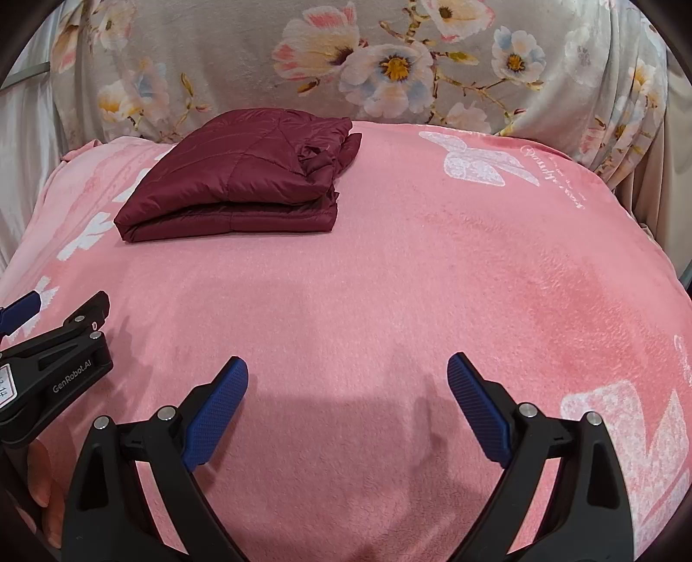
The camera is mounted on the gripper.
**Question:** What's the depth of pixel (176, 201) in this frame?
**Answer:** 8.1 inches

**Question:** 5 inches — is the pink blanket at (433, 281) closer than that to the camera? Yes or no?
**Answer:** No

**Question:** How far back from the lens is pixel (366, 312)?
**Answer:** 6.7 inches

